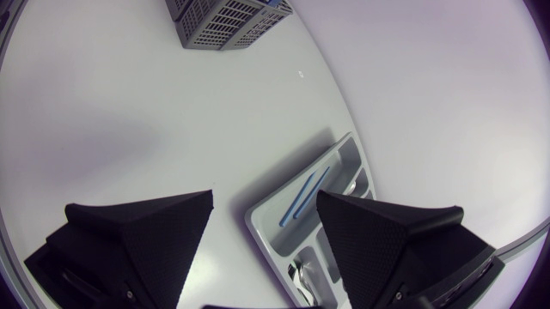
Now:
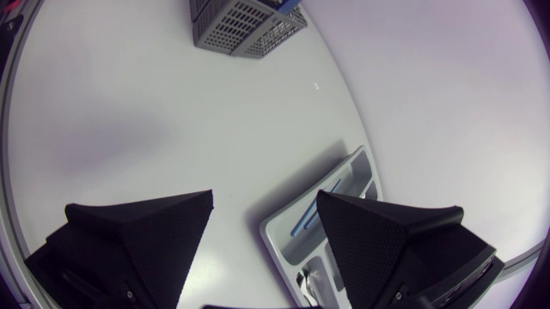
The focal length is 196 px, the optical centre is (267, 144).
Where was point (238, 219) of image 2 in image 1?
[222, 209]
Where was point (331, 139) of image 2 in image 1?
[317, 127]
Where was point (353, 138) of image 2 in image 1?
[340, 125]
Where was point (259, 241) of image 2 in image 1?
[245, 232]
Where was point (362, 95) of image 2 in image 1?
[347, 83]
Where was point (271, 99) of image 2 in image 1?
[252, 86]
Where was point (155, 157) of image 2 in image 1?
[132, 147]
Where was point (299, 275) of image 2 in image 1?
[291, 267]
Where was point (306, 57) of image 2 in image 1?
[289, 46]
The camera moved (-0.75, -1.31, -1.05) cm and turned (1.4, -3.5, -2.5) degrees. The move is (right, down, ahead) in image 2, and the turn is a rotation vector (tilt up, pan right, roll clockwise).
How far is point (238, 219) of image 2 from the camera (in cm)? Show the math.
In image 1: (222, 209)
Lens distortion: small
With the camera's turn undone = (222, 209) rotated by (-1.4, 3.5, 2.5) degrees = (231, 212)
Disparity in x = 231 - 238 = -7 px, too small to triangulate
Estimated depth ≈ 23.4 cm
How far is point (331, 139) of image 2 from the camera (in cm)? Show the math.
In image 1: (317, 127)
Lens distortion: small
With the camera's turn undone = (317, 127) rotated by (-1.4, 3.5, 2.5) degrees = (330, 134)
Disparity in y = 134 - 139 = -5 px, too small to triangulate
Estimated depth ≈ 45.6 cm
